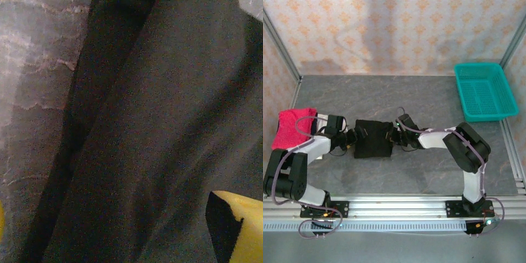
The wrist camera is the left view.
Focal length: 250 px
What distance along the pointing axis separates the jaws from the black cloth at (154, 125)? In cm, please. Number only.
3.4
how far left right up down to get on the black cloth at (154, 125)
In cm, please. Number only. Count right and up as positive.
[2.4, 1.6]
